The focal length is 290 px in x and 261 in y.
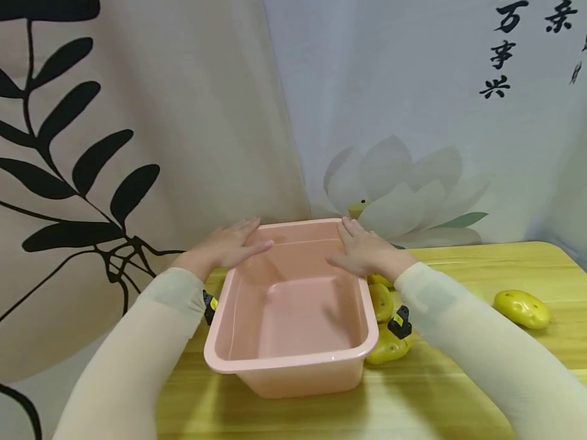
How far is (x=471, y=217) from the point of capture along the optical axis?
65.1 centimetres

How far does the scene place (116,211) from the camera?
2.100 ft

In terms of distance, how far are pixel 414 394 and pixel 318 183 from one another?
453 mm

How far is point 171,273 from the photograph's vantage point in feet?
1.410

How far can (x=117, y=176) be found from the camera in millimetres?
621

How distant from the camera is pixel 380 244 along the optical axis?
0.445 metres

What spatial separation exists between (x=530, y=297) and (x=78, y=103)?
88.0 centimetres

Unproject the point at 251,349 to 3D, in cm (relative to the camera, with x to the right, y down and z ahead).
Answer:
(-7.5, 26.2, 54.8)

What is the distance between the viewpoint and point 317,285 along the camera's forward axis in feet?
2.157

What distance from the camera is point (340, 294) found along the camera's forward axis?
0.623 m

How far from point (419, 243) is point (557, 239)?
350 mm

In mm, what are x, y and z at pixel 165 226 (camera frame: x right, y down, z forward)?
(-297, 17, 726)

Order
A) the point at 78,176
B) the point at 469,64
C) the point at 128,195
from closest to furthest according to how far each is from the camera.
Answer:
the point at 469,64
the point at 78,176
the point at 128,195

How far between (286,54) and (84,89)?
0.350 meters

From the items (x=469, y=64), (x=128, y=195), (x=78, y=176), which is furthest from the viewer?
(x=128, y=195)

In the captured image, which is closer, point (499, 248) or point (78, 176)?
point (78, 176)

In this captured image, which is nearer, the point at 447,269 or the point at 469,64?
the point at 469,64

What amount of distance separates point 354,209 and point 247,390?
1.429 feet

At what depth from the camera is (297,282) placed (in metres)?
0.670

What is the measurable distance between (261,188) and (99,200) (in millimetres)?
309

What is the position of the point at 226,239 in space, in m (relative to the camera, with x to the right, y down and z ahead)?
(-0.115, 0.037, 0.526)

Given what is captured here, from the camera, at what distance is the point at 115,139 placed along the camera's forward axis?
58.9 centimetres
